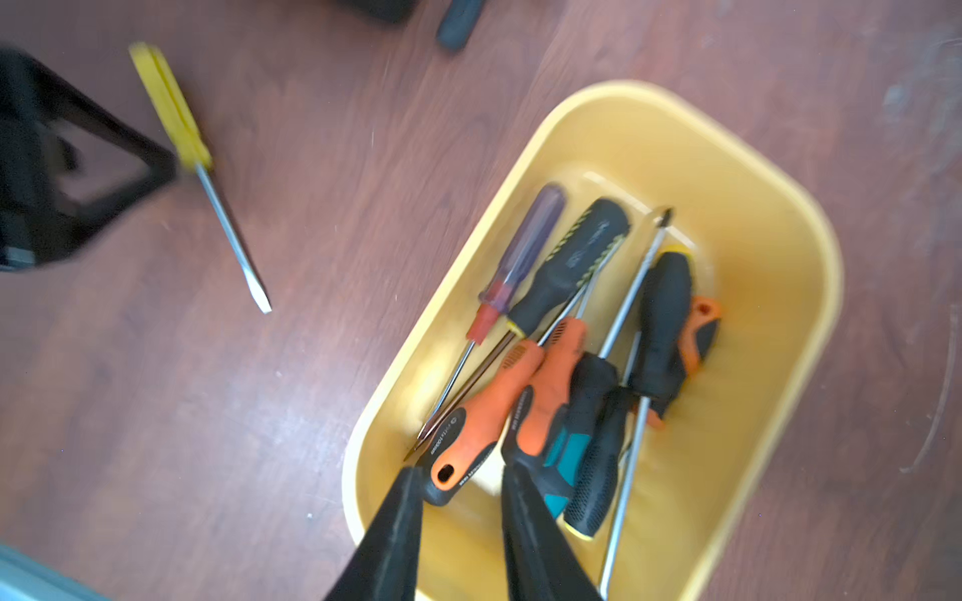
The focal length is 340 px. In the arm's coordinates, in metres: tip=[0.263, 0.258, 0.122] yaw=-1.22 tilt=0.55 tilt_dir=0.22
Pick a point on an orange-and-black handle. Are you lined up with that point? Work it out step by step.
Orange-and-black handle: pixel (479, 416)
Going straight down, the gripper lands at: (451, 401)
Offset right in the picture ≈ 0.014 m
Offset up in the picture ≈ -0.004 m
Picture right, in the arm's axes = (cos(yaw), sin(yaw)) = (cos(-1.22), sin(-1.22)) = (0.344, -0.939)
Picture up, in the arm's axes = (-sin(yaw), cos(yaw)) = (0.939, 0.344)
Move = offset right · picture right + offset up · picture up = 0.014 · (0.344, -0.939) + (-0.004) · (0.939, 0.344) = (0.001, -0.015) m
New position = tip + move = (0.263, 0.258) + (0.001, -0.015) = (0.264, 0.243) m
Length of the move = √(0.001² + (-0.015)²) = 0.015 m
Lined up (within 0.02 m)? 0.015 < 0.02, so yes
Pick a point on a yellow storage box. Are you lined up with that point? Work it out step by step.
Yellow storage box: pixel (740, 171)
Going straight down, the gripper lands at: (451, 401)
Offset right in the picture ≈ 0.145 m
Offset up in the picture ≈ 0.119 m
Picture right, in the arm's axes = (cos(yaw), sin(yaw)) = (cos(-1.22), sin(-1.22)) = (0.344, -0.939)
Picture up, in the arm's axes = (-sin(yaw), cos(yaw)) = (0.939, 0.344)
Move = offset right · picture right + offset up · picture up = 0.145 · (0.344, -0.939) + 0.119 · (0.939, 0.344) = (0.162, -0.095) m
New position = tip + move = (0.263, 0.258) + (0.162, -0.095) = (0.425, 0.163) m
Length of the move = √(0.162² + (-0.095)²) = 0.188 m
Lined up (within 0.02 m)? 0.188 ≥ 0.02, so no
